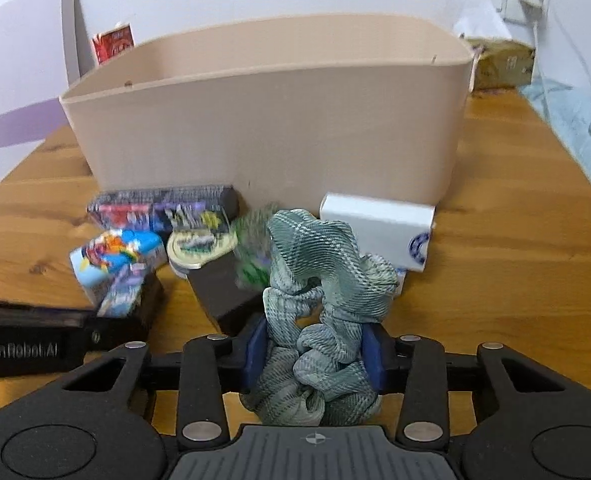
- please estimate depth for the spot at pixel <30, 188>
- Roughly 38.1 cm.
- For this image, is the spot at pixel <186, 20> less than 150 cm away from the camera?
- Yes.
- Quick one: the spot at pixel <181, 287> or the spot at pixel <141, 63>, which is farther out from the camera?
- The spot at pixel <141, 63>.
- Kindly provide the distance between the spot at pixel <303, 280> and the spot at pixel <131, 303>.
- Roughly 11.7 cm.
